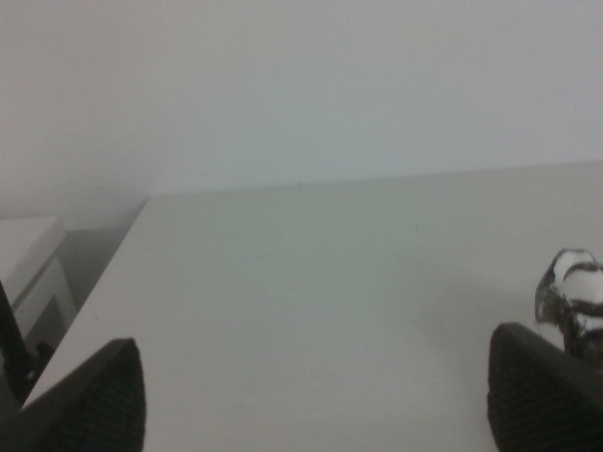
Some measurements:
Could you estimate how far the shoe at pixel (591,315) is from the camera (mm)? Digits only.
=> 296
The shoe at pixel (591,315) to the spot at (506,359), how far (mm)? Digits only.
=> 217
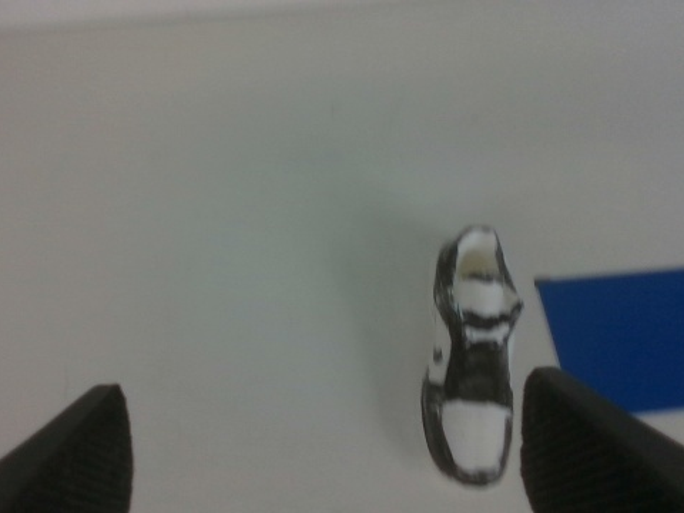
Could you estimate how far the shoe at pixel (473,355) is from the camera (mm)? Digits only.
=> 369
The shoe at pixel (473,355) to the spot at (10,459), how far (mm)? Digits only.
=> 307
